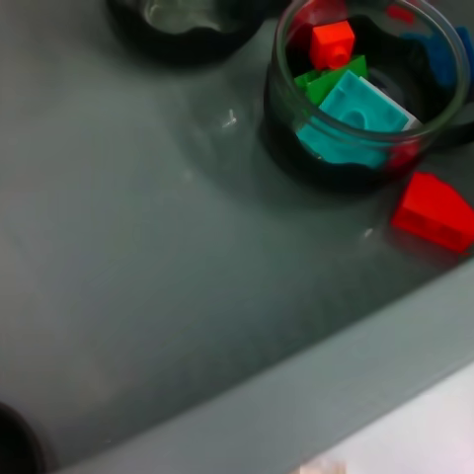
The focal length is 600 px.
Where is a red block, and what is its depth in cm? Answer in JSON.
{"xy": [434, 212], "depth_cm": 25.2}
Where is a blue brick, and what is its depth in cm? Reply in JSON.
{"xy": [353, 103], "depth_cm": 24.0}
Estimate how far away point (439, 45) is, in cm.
24.1
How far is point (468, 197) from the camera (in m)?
0.271
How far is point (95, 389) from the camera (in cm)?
22.0
